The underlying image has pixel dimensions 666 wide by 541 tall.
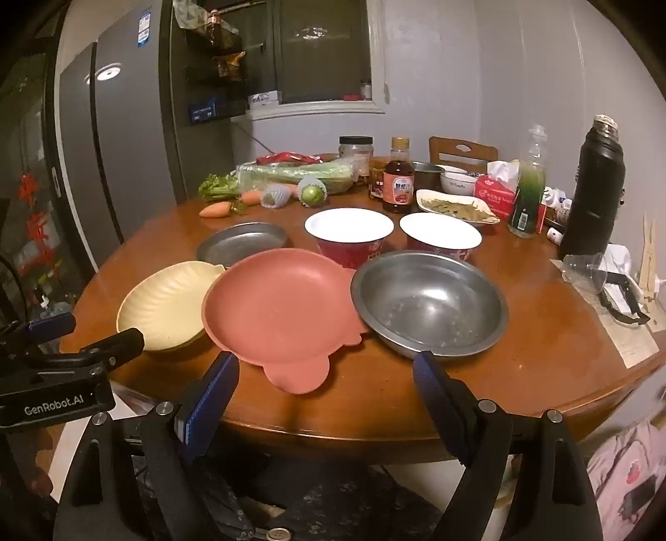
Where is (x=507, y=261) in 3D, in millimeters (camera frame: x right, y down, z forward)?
(278, -19, 343)

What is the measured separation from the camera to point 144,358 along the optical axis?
200 mm

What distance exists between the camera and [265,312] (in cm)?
24.1

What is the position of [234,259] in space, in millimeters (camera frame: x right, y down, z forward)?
(-142, -17, 353)

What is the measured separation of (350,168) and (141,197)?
3.230 feet

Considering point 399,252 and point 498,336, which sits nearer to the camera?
point 498,336

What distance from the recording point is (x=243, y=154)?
143.3cm

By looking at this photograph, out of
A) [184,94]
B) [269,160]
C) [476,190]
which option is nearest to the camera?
[476,190]

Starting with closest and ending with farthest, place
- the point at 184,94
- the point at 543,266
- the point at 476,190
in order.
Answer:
the point at 543,266 < the point at 476,190 < the point at 184,94

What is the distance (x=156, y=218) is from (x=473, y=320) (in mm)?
728

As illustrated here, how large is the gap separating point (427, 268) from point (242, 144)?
1.529 metres

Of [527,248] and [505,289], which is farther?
[527,248]

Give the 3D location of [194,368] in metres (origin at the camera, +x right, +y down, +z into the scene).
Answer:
(-0.126, 0.088, 0.197)

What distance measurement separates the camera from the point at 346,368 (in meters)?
0.201

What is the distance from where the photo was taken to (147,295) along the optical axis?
0.852 ft

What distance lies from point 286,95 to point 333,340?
1.582m

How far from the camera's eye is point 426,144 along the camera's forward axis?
1366 millimetres

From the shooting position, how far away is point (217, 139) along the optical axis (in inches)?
47.28

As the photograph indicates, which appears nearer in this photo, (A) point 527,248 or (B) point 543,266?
(B) point 543,266

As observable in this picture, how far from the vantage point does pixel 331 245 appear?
285 millimetres

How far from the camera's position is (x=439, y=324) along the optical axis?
23.8cm

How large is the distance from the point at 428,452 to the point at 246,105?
170.5 centimetres

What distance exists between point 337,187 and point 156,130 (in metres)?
0.829
